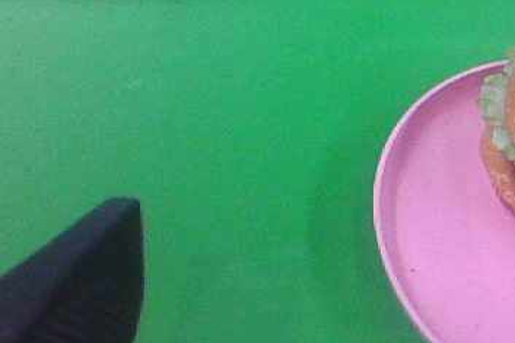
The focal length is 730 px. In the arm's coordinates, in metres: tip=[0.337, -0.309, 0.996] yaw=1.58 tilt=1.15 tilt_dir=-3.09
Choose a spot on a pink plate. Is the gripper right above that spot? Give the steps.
Pink plate: at (452, 267)
Spot straight below the gripper: below the picture
Gap right in the picture ≈ 0.033 m
Gap up in the picture ≈ 0.137 m
Picture right, in the arm's axes = (cos(yaw), sin(yaw)) = (cos(1.58), sin(1.58)) = (-0.009, 1.000)
Picture up, in the arm's axes = (-sin(yaw), cos(yaw)) = (-1.000, -0.009)
Move = gap right × picture right + gap up × picture up = 0.033 × (-0.009, 1.000) + 0.137 × (-1.000, -0.009) = (-0.137, 0.032) m
Goal = tip + move = (0.337, -0.309) + (-0.137, 0.032) = (0.200, -0.277) m
Distance to move = √((-0.137)² + 0.032²) = 0.141 m
Lined up (within 0.02 m)? 0.141 ≥ 0.02, so no
